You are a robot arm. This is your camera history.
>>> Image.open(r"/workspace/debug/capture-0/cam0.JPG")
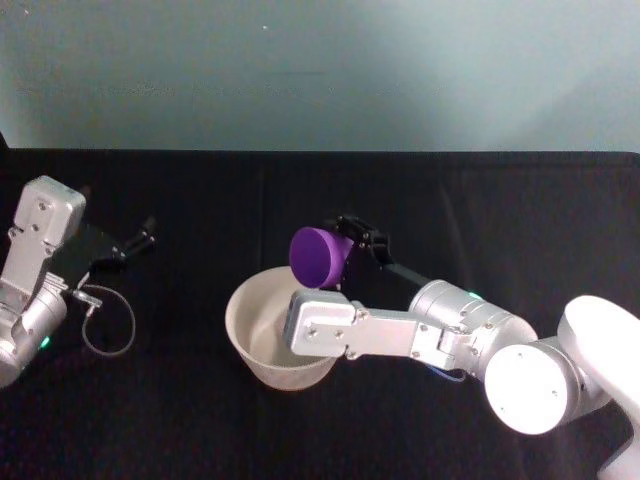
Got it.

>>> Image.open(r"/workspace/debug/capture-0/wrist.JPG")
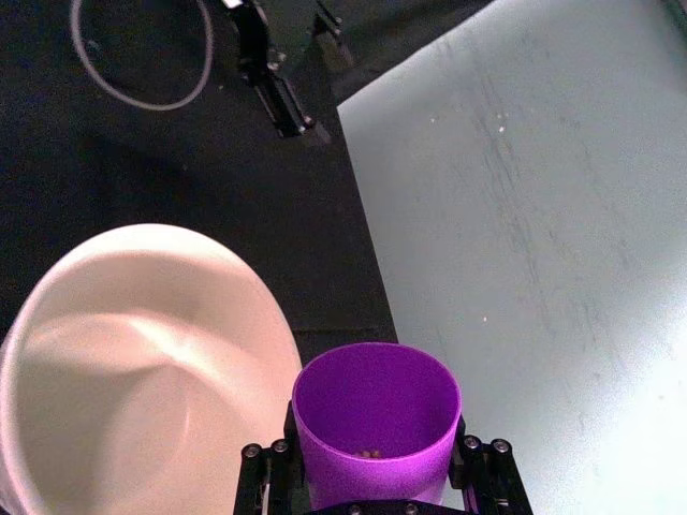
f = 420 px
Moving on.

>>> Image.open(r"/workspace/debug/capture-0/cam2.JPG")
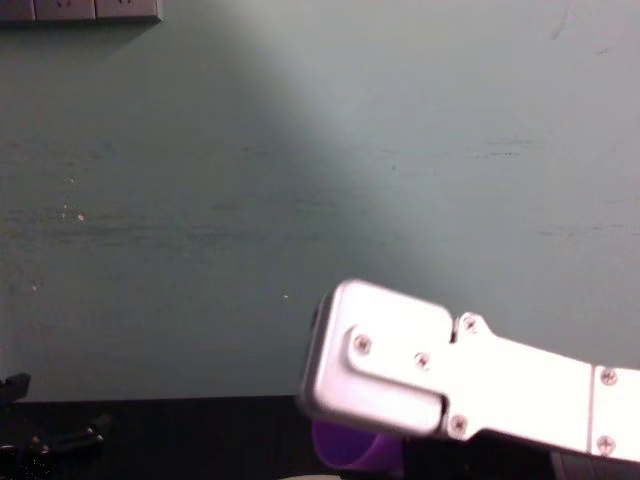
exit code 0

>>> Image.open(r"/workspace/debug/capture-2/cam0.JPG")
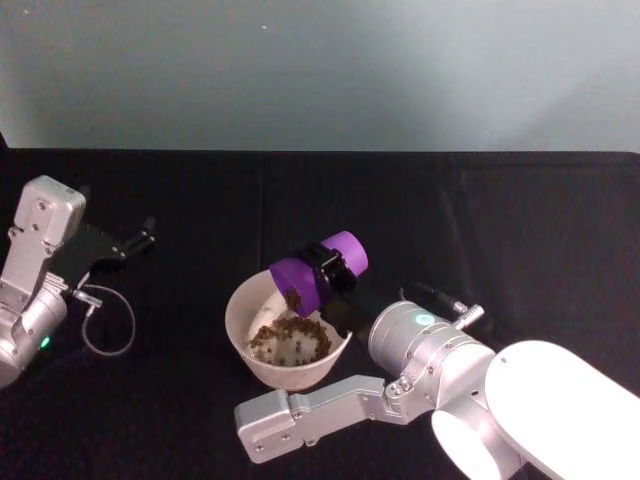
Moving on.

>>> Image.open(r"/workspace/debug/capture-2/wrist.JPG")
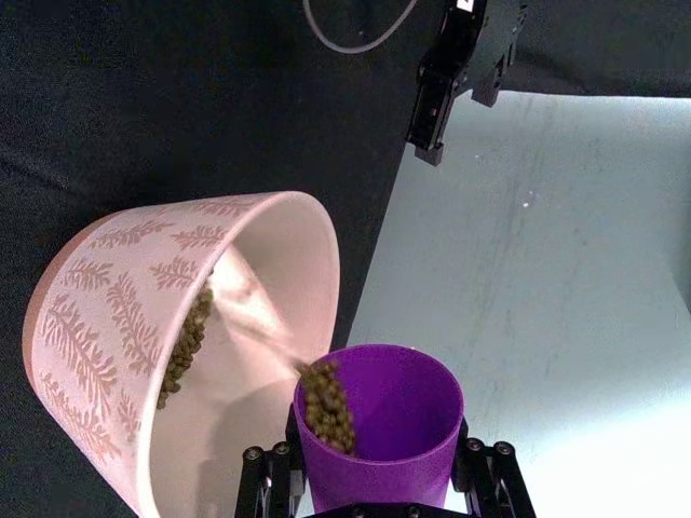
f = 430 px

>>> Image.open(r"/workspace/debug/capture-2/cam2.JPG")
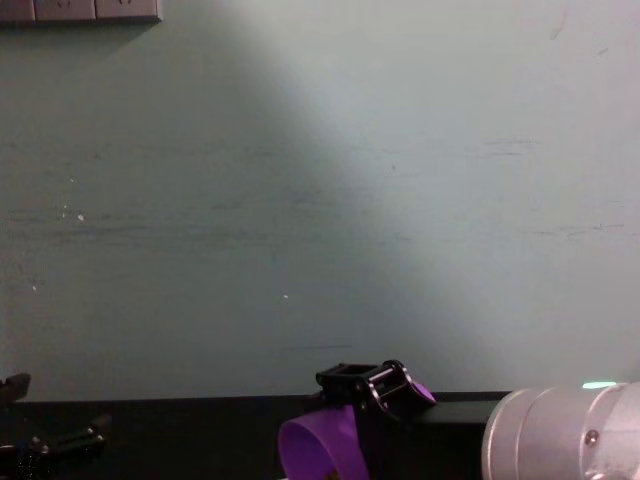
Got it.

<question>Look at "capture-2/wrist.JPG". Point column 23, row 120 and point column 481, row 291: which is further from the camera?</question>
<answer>Point column 481, row 291.</answer>
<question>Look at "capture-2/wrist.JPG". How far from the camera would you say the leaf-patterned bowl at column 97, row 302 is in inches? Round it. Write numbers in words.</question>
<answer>Five inches.</answer>
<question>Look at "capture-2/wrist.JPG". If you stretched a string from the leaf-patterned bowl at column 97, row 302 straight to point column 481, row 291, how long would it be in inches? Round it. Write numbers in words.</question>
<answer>Twenty-nine inches.</answer>
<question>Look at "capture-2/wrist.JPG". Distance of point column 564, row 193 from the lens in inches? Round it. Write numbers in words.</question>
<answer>Thirty-one inches.</answer>
